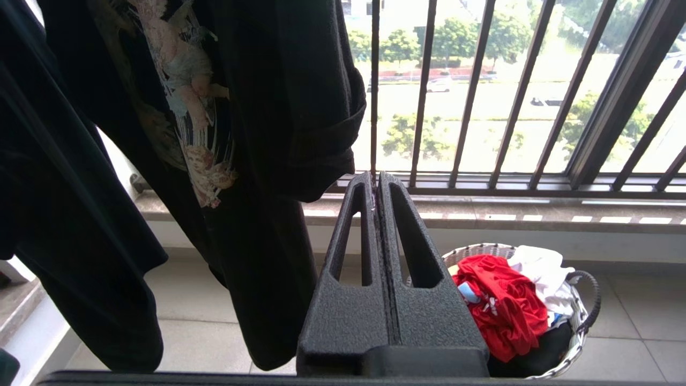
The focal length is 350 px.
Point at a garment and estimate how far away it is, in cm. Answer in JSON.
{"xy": [511, 314], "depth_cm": 68.4}
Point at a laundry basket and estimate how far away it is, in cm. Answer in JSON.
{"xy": [582, 319], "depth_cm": 75.3}
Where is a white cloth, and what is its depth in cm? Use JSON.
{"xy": [534, 261], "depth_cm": 84.8}
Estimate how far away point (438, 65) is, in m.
0.883
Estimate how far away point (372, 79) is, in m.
0.901
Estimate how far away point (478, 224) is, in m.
1.077
